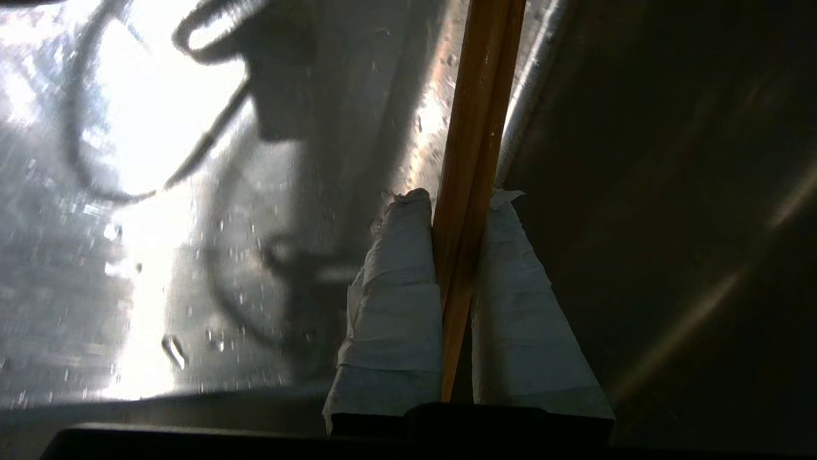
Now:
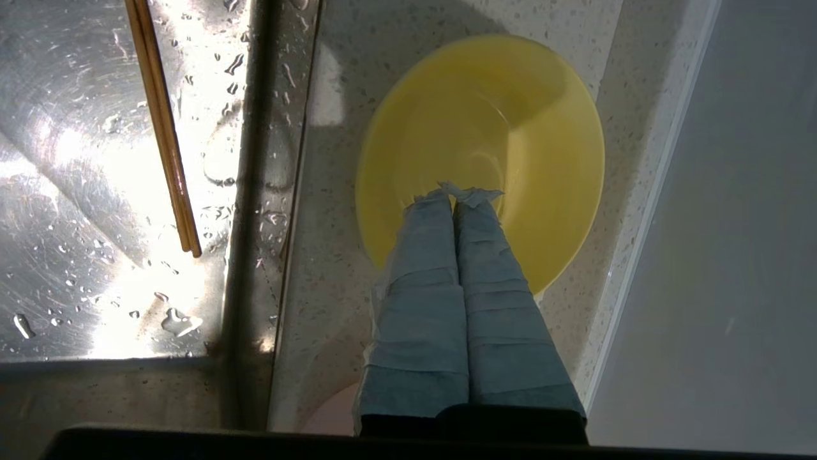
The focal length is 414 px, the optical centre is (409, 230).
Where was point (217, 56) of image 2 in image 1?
out of view
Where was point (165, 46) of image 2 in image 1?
out of view
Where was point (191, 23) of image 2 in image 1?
out of view
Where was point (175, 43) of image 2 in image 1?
out of view
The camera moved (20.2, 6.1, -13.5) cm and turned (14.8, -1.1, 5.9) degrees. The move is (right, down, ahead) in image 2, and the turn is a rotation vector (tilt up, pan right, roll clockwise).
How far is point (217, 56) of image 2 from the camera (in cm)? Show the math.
Same point in image 1: out of view, so can't triangulate
Depth ≈ 34.6 cm
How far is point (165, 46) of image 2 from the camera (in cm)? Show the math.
Same point in image 1: out of view, so can't triangulate
Depth ≈ 33.4 cm
